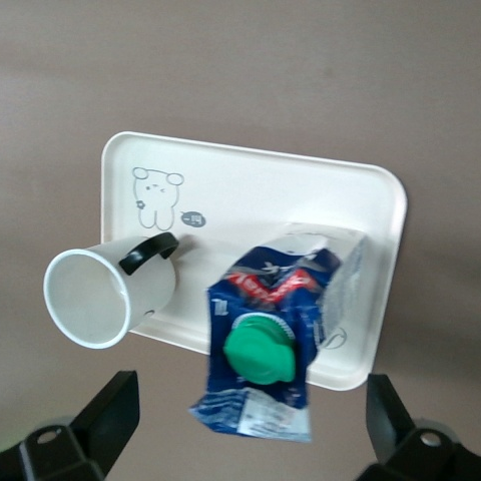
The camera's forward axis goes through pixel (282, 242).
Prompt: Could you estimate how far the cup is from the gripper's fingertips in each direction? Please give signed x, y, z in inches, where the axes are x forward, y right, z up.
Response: (9.6, -7.0, 0.4)

